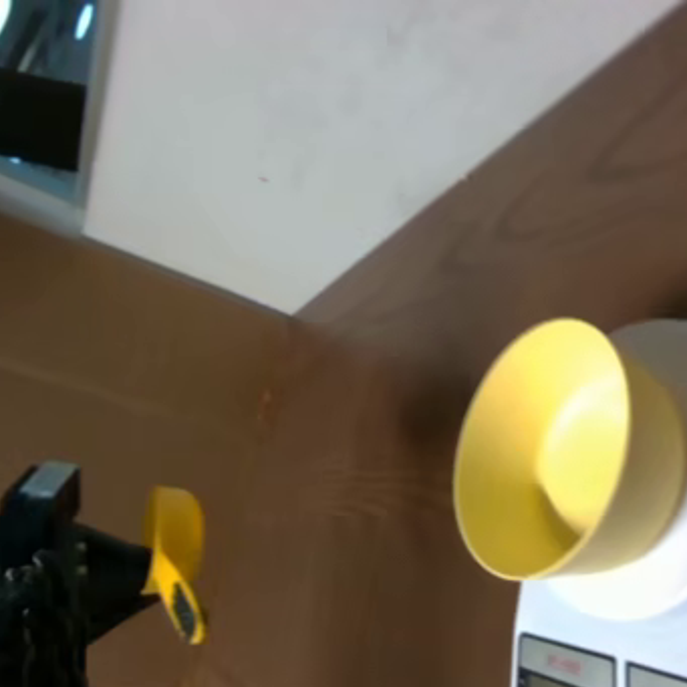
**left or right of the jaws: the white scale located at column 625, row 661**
Right.

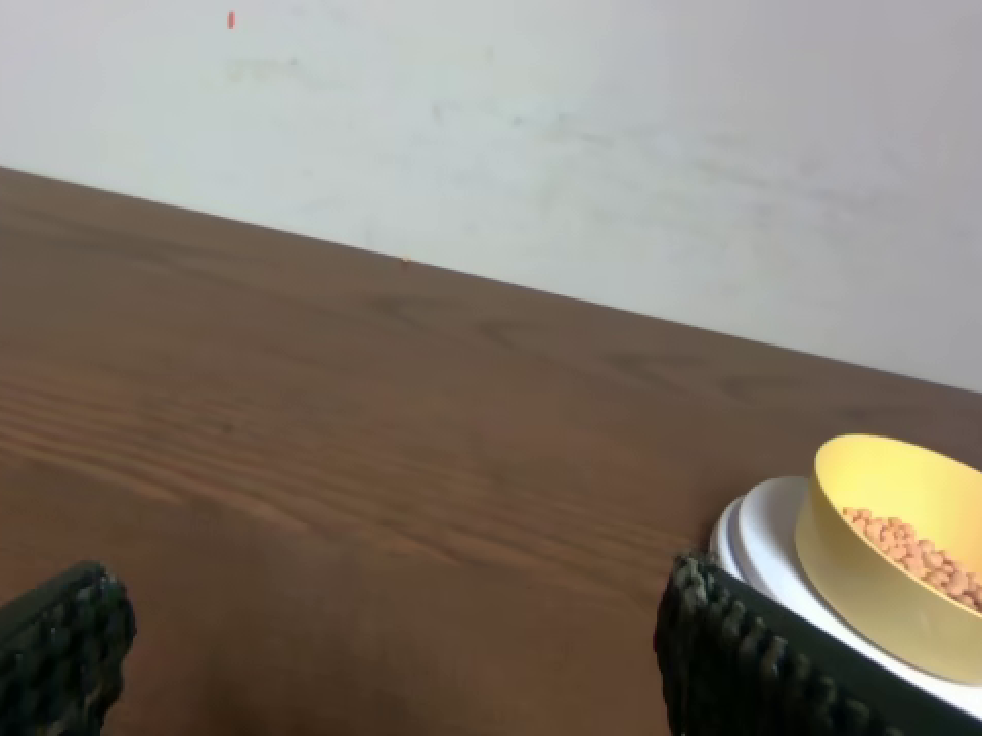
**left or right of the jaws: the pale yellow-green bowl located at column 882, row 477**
Right.

